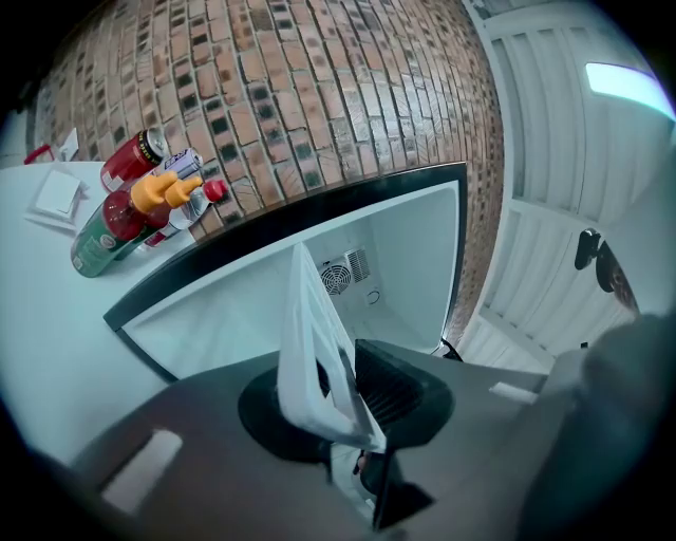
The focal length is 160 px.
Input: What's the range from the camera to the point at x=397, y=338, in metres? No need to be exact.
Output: 0.38 metres, roughly.
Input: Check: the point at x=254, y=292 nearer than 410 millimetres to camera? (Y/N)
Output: Y.
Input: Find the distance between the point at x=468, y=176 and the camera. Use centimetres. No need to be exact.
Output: Maybe 61 centimetres.
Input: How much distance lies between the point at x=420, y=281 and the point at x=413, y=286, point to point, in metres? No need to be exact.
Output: roughly 0.03 metres
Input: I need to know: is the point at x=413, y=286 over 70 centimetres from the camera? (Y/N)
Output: N.
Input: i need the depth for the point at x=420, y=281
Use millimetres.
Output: The point at x=420, y=281 sits about 297 millimetres away.
